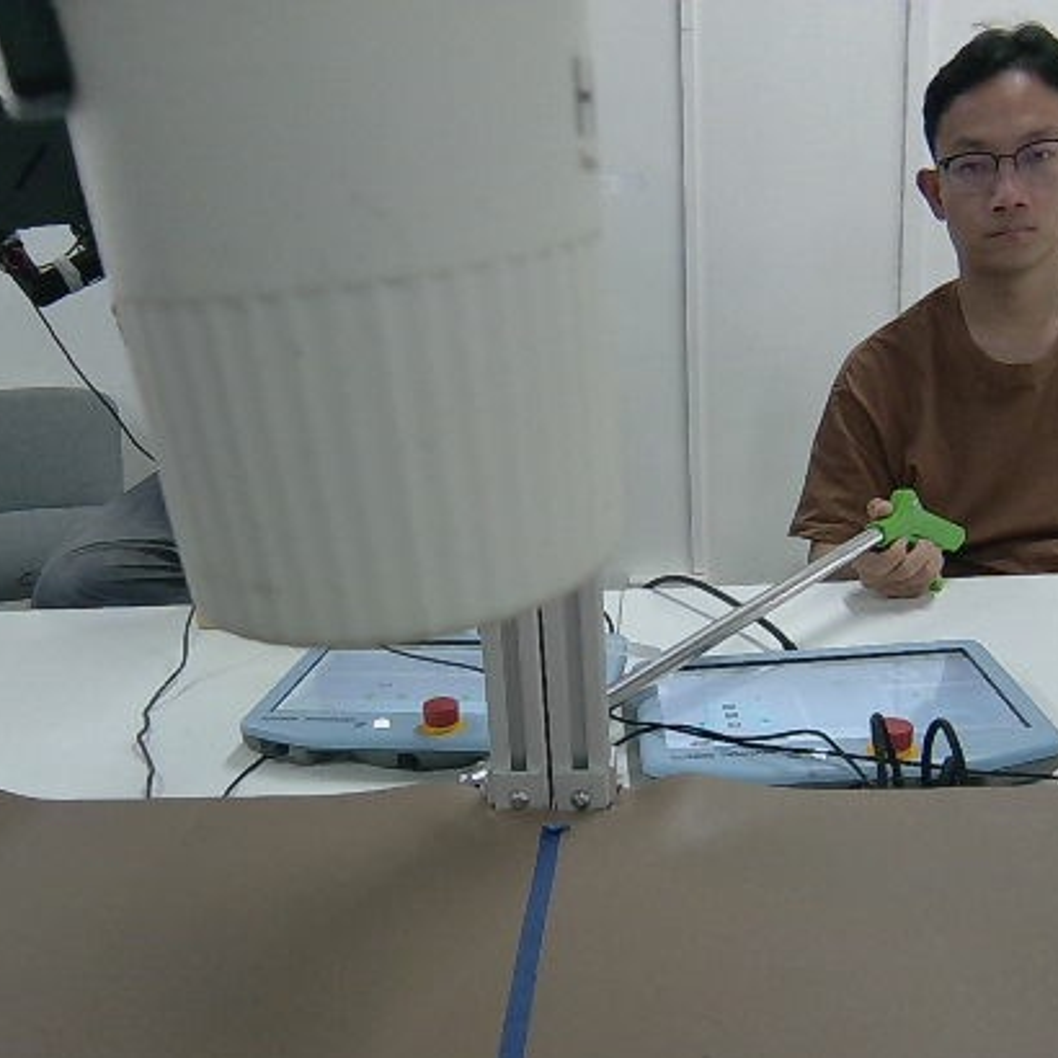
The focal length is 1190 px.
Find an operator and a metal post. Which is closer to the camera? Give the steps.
Operator: pixel (1041, 414), depth ≈ 144.4 cm
Metal post: pixel (548, 700), depth ≈ 60.8 cm
Depths: 60.8 < 144.4
Closer: metal post
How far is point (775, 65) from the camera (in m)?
2.263
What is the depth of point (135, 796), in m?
0.927
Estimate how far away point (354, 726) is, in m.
0.946
